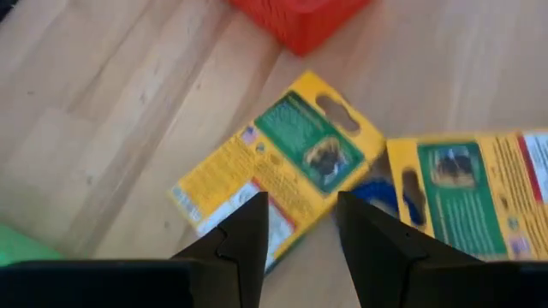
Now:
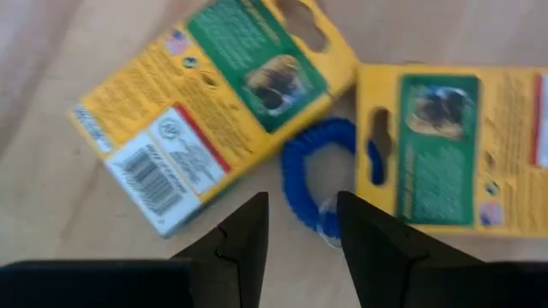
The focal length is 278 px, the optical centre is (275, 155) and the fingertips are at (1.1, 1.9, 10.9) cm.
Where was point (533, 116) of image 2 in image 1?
[526, 165]
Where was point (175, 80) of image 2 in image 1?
[250, 162]
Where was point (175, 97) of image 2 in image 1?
[250, 174]
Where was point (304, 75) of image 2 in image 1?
[346, 151]
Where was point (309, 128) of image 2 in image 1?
[356, 189]
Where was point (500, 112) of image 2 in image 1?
[500, 164]
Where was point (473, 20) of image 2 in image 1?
[462, 101]
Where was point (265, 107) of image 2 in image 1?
[319, 176]
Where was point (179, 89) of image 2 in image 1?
[253, 168]
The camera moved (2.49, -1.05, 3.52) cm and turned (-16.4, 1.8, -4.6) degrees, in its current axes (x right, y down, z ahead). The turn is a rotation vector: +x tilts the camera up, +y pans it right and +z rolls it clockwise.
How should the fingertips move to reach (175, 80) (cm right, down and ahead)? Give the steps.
Match in image 1: (250, 162)
Lens distortion: small
Without the rotation = (250, 162) rotated by (16.4, -1.8, 4.6) degrees = (243, 78)
Disparity in x = 243 - 175 = 68 px
Pixels from centre = 243 - 275 = -32 px
Depth = (focal length * move right - pixels from centre * move ahead) / disparity = (278 * 2.49 - (-32) * 3.52) / 68 = (692.22 - (-112.64)) / 68 = 804.86 / 68 = 11.8 cm
Right of the camera = (x - centre x) * depth / focal length = (175 - 275) * 11.8 / 278 = -4.2 cm
Down from the camera = (y - centre y) * depth / focal length = (80 - 155) * 11.8 / 278 = -3.2 cm
Offset = (right, down, depth) - fingertips = (-4.2, -3.2, 11.8) - (1.1, 1.9, 10.9) = (-5.3, -5.1, 0.9) cm
Between the fingers? no
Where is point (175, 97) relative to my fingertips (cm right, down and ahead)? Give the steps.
Match in image 1: (250, 174)
Lens distortion: small
Without the rotation = (250, 174) rotated by (16.4, -1.8, 4.6) degrees = (242, 91)
Disparity in x = 242 - 175 = 67 px
Pixels from centre = 242 - 275 = -33 px
Depth = (focal length * move right - pixels from centre * move ahead) / disparity = (278 * 2.49 - (-33) * 3.52) / 67 = (692.22 - (-116.16)) / 67 = 808.38 / 67 = 12.1 cm
Right of the camera = (x - centre x) * depth / focal length = (175 - 275) * 12.1 / 278 = -4.4 cm
Down from the camera = (y - centre y) * depth / focal length = (97 - 155) * 12.1 / 278 = -2.5 cm
Offset = (right, down, depth) - fingertips = (-4.4, -2.5, 12.1) - (1.1, 1.9, 10.9) = (-5.5, -4.4, 1.2) cm
Between the fingers? no
